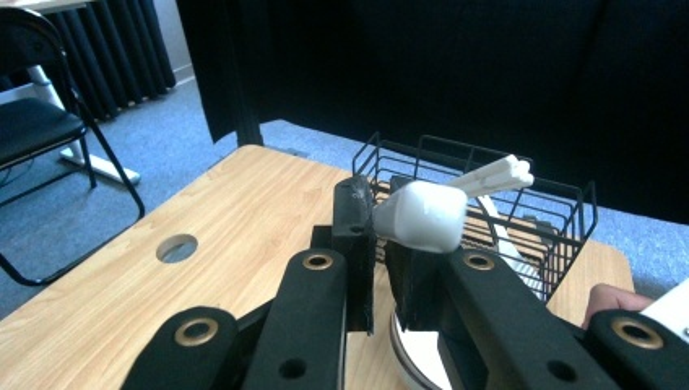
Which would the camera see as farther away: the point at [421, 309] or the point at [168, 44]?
point at [168, 44]

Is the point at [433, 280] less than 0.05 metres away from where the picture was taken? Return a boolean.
False

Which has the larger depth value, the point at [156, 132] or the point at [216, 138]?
point at [156, 132]

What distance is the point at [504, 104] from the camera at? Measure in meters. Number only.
1.14

